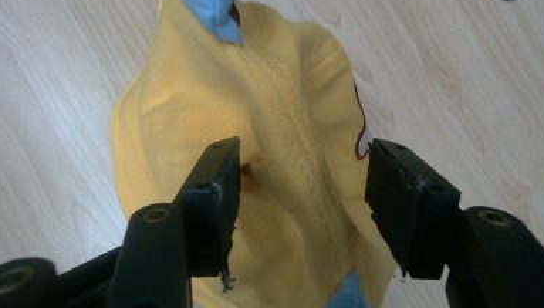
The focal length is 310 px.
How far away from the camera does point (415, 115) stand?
244 mm

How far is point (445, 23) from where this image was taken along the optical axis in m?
0.255

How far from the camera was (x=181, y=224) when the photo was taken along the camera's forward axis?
0.067 meters

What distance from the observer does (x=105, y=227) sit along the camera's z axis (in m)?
0.198

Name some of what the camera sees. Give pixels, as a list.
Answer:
- hat [179,121]

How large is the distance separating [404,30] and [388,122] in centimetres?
7.9

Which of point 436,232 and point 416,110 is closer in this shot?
point 436,232

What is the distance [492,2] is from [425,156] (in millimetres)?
154

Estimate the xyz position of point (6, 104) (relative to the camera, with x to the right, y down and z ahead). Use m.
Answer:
(-0.169, -0.032, 0.194)

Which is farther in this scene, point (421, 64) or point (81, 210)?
point (421, 64)

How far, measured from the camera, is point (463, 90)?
25.3 cm

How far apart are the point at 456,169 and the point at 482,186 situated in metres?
0.027

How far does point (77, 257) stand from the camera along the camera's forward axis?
19.4 centimetres

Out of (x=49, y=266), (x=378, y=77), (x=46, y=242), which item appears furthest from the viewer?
(x=378, y=77)

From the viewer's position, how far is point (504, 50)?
0.262m

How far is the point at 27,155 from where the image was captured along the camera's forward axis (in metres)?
0.194

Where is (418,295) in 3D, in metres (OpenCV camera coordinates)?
(0.111, 0.107, 0.233)
